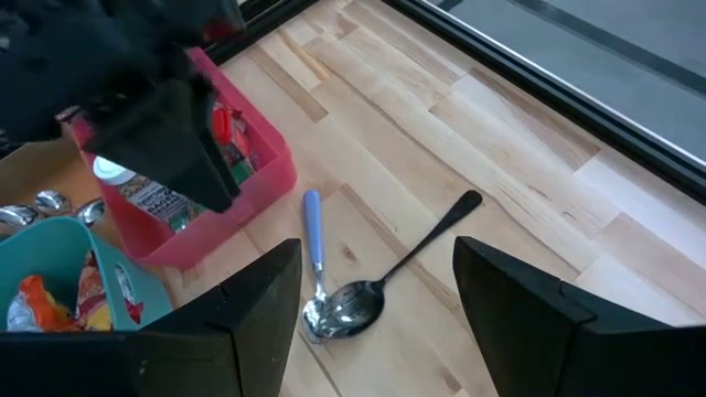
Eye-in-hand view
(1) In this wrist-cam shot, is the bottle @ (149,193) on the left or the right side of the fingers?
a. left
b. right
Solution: a. left
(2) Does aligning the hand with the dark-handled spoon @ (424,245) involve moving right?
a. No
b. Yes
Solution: b. Yes
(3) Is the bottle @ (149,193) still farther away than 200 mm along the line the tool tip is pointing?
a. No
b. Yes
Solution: b. Yes
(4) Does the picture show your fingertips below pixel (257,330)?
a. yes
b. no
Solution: b. no
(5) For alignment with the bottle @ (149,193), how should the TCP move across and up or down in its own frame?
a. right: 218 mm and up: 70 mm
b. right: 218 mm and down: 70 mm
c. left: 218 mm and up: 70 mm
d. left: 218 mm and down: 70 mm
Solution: d. left: 218 mm and down: 70 mm
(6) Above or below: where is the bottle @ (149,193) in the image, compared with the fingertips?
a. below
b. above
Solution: b. above
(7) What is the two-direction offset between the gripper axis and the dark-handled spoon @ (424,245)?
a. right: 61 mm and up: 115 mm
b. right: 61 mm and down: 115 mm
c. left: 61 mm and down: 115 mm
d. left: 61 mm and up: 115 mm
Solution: b. right: 61 mm and down: 115 mm
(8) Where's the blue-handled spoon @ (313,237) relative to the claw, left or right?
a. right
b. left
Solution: b. left
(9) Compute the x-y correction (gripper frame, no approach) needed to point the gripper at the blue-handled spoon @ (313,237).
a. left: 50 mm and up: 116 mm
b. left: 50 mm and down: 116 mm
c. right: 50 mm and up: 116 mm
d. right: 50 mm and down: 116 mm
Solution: b. left: 50 mm and down: 116 mm
